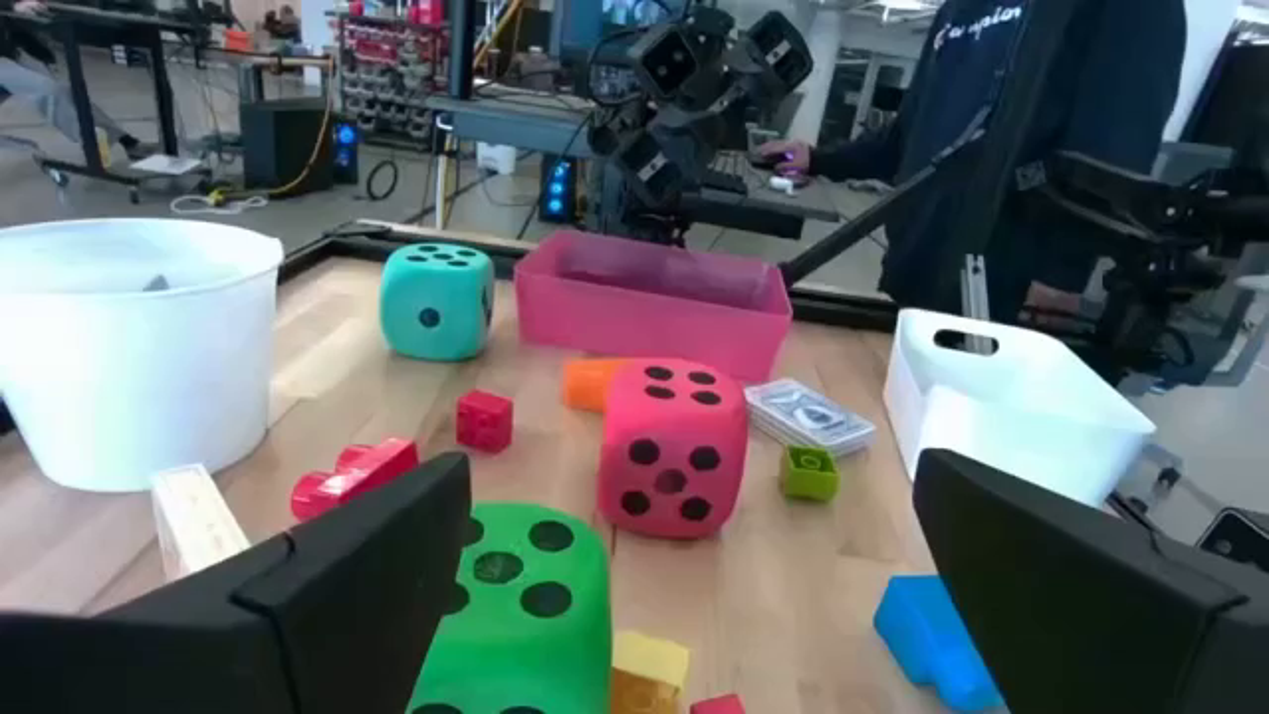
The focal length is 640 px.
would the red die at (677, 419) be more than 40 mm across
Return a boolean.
True
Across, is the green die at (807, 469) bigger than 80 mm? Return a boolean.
False
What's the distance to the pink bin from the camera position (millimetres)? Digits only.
551
